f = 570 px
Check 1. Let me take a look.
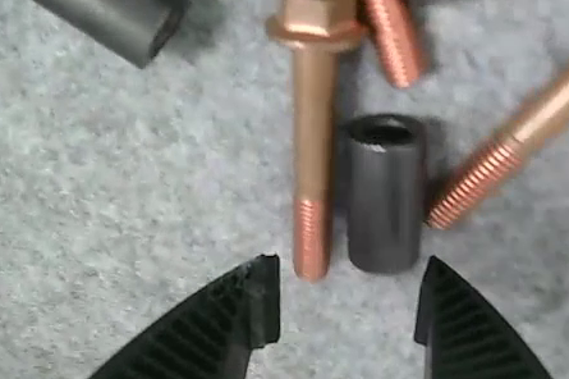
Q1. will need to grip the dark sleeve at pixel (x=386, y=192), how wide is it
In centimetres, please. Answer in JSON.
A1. {"result_cm": 1.8}

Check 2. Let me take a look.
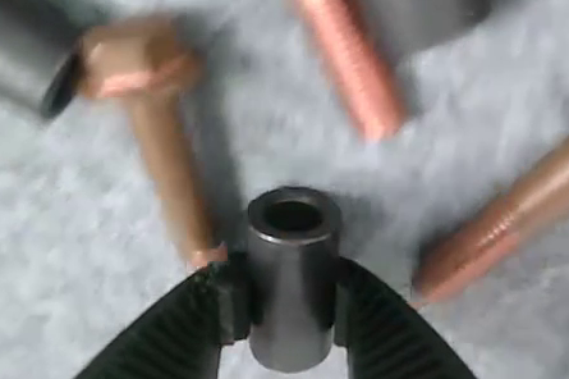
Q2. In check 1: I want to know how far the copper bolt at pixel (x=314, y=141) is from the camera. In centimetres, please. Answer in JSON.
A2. {"result_cm": 12.7}

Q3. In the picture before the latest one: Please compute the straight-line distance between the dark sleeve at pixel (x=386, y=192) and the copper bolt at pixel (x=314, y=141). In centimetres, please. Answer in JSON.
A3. {"result_cm": 2.0}

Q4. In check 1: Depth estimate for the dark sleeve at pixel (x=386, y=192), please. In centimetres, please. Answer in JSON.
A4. {"result_cm": 12.7}

